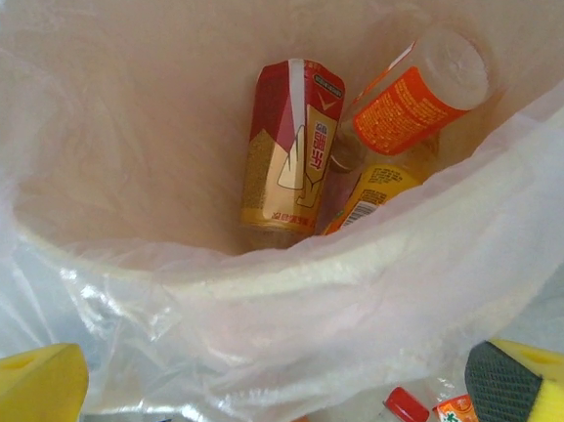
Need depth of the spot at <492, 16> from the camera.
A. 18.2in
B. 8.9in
B. 8.9in
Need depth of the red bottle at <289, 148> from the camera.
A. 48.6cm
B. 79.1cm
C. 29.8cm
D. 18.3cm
C. 29.8cm
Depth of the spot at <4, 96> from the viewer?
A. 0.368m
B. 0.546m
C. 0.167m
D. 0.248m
C. 0.167m
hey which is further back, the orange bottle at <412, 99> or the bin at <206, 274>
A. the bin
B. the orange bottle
B. the orange bottle
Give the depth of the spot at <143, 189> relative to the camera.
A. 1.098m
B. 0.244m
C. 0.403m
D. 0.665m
B. 0.244m
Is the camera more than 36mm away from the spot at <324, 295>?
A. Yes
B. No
A. Yes
